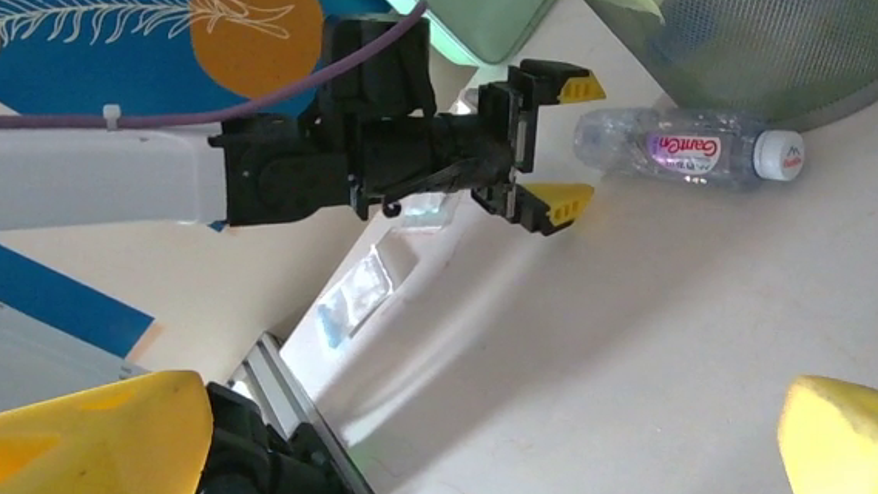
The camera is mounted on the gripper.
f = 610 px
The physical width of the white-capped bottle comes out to 2 inches.
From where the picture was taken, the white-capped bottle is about 16 inches away.
